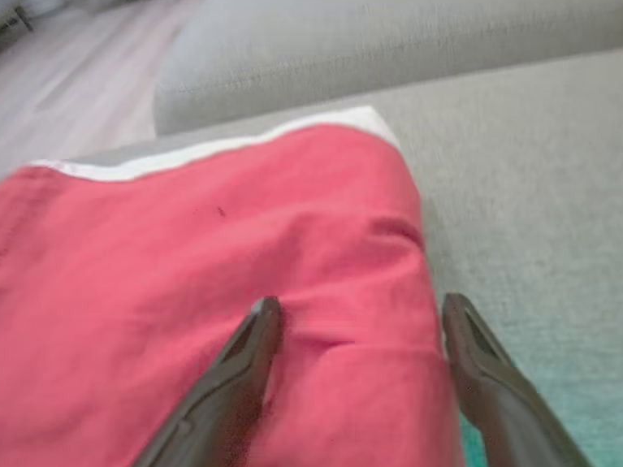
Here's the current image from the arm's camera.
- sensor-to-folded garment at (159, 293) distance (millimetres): 111
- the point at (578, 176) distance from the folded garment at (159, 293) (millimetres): 156
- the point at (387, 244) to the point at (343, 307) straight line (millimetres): 20
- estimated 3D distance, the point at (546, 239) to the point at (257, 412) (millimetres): 111
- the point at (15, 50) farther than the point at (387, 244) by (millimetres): 2207
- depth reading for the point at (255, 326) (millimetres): 94
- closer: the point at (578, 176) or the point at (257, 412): point at (257, 412)
